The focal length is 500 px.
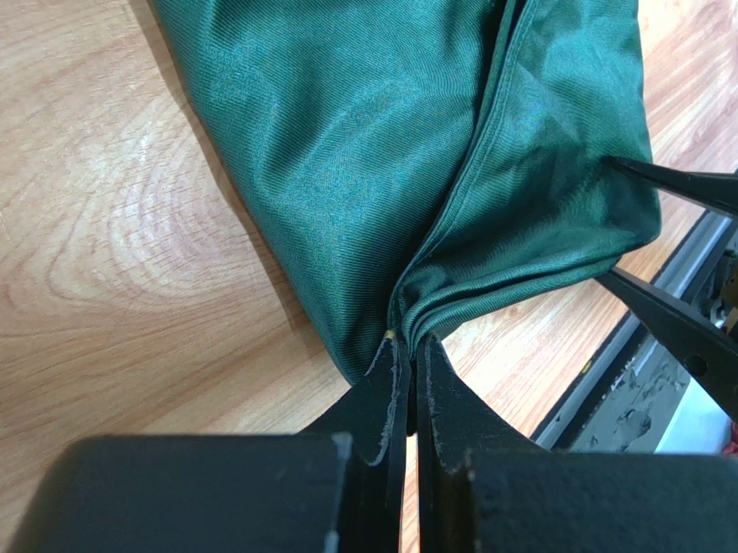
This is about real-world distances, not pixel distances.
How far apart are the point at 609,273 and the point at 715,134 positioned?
299mm

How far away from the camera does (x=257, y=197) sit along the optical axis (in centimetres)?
12.5

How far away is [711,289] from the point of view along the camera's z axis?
433 mm

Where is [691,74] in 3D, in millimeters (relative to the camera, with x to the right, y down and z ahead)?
(236, -148, 343)

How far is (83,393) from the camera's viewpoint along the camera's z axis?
10.9cm

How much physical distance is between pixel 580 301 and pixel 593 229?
0.054 metres

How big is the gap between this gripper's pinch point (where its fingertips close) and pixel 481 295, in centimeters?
3.9

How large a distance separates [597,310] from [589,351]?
0.025 m

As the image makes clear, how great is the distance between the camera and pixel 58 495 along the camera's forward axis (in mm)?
32

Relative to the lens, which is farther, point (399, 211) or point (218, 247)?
point (399, 211)

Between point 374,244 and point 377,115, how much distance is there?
0.126ft

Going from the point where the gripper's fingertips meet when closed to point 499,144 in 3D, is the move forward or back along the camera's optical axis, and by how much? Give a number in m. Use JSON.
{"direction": "forward", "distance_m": 0.041}

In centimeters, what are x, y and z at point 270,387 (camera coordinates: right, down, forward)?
(-2.7, 3.0, 14.0)

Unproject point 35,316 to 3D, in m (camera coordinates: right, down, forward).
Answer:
(-0.064, 0.008, 0.102)

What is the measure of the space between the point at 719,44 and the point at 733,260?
19.2cm

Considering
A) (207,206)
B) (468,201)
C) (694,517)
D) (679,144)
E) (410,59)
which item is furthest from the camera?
(679,144)

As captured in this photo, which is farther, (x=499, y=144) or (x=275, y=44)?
(x=499, y=144)

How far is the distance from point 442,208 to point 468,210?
18 mm

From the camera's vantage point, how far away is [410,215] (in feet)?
0.536

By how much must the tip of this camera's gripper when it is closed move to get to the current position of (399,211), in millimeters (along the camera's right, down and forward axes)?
(-4, -41, 11)

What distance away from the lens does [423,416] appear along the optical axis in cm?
8.4

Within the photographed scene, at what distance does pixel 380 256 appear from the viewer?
0.156m

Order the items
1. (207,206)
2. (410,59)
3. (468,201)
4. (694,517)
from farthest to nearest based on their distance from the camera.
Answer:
1. (468,201)
2. (410,59)
3. (207,206)
4. (694,517)

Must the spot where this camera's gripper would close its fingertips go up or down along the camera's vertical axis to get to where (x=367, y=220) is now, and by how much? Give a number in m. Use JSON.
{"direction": "up", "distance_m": 0.037}

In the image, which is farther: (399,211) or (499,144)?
(499,144)

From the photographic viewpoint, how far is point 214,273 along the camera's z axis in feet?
0.408

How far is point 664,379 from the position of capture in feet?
1.268
